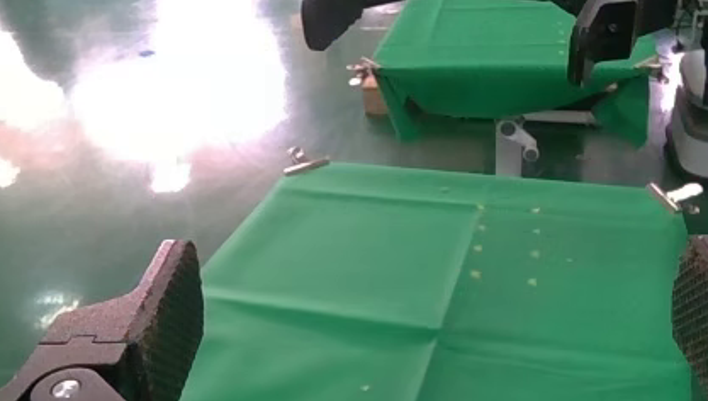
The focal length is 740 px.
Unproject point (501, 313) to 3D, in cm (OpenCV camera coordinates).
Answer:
(17.2, 13.2, 85.0)

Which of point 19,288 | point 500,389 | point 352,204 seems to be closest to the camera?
point 500,389

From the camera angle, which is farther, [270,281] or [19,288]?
[19,288]

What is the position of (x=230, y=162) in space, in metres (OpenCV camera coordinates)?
(-0.376, -0.115, 2.283)

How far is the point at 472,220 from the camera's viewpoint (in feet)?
3.348

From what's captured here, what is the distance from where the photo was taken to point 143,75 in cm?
284.9

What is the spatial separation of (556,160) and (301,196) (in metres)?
1.149

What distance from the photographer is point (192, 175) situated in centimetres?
222.1

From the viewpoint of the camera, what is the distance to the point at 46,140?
244.0 cm

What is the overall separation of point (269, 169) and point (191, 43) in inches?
44.98

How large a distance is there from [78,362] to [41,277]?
6.092 ft

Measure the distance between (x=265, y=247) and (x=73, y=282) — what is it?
3.315ft

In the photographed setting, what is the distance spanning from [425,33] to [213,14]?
6.534 ft

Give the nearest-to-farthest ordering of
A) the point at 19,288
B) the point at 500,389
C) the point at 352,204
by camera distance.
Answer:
the point at 500,389, the point at 352,204, the point at 19,288

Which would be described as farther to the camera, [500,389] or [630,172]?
[630,172]

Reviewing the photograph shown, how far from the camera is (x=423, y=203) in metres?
1.062

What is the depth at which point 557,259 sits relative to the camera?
939 millimetres

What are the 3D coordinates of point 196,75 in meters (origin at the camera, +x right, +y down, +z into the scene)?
(-0.595, -0.470, 2.842)

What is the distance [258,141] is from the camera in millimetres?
2394

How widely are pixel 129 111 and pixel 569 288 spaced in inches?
80.62

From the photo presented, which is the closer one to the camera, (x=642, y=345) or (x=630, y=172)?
(x=642, y=345)

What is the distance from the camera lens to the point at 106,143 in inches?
94.48

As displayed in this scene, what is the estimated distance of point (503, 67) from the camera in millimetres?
1511
